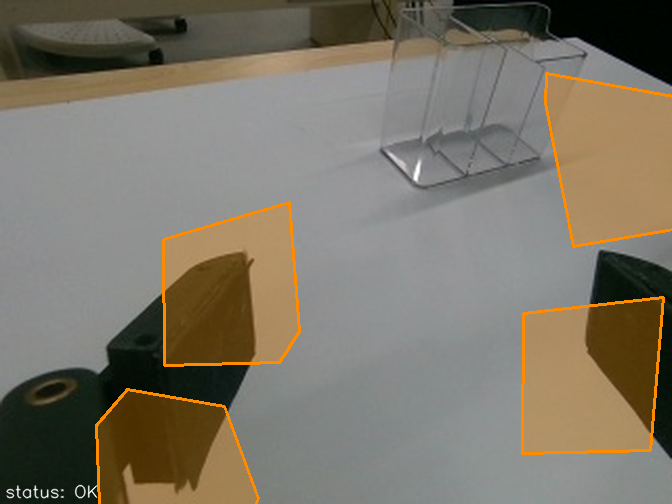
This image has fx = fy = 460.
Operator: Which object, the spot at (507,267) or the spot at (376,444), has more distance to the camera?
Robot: the spot at (507,267)
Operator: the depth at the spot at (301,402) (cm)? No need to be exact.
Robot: 20 cm
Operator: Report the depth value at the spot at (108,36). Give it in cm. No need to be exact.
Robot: 167 cm
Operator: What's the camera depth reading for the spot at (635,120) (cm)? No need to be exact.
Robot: 42 cm
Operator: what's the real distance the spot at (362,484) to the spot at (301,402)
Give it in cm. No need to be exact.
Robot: 4 cm
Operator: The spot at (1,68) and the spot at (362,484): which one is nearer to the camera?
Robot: the spot at (362,484)
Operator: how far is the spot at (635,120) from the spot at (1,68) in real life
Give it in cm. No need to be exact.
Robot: 142 cm
